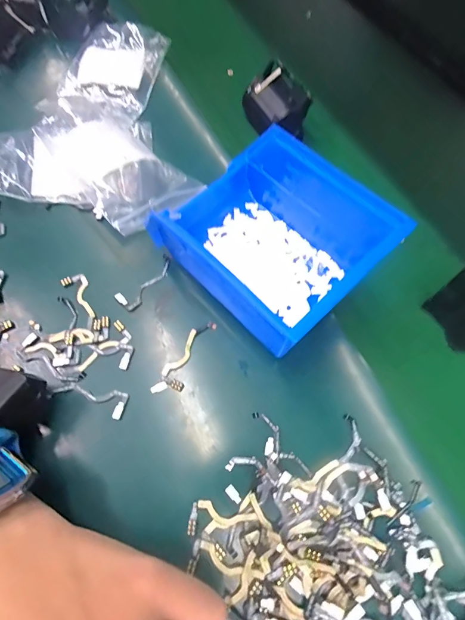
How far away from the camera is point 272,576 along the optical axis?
0.183 meters

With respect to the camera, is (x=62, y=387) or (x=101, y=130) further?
(x=101, y=130)

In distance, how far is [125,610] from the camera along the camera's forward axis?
0.462 ft

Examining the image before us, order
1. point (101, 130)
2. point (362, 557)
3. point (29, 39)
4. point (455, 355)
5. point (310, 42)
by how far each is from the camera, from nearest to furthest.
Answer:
1. point (362, 557)
2. point (455, 355)
3. point (101, 130)
4. point (29, 39)
5. point (310, 42)

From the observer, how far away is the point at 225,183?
26.4 centimetres

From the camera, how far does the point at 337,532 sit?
191mm

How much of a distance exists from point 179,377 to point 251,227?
13.5 cm

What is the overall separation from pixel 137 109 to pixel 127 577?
394 millimetres

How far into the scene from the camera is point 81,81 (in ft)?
1.198

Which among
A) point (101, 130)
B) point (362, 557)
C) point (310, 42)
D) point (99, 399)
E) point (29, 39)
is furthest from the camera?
point (310, 42)

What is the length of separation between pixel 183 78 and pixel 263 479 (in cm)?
54.1

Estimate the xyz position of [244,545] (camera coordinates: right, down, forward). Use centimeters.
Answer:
(0.7, 13.2, 19.0)

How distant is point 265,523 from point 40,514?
0.118 meters

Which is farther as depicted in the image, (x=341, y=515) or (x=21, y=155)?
(x=21, y=155)

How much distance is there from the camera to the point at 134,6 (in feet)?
1.533

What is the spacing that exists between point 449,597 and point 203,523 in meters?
0.136

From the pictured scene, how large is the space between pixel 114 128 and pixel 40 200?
0.090 metres

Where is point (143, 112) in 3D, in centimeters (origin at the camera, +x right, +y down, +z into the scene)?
(-9.3, -20.7, 35.4)

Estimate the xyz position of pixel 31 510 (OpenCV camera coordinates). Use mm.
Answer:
(-99, 99, 167)

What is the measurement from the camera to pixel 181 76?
1.637 feet

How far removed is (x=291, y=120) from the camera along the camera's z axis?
1.069 feet

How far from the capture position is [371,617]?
0.179m

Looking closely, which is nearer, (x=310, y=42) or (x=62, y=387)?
(x=62, y=387)
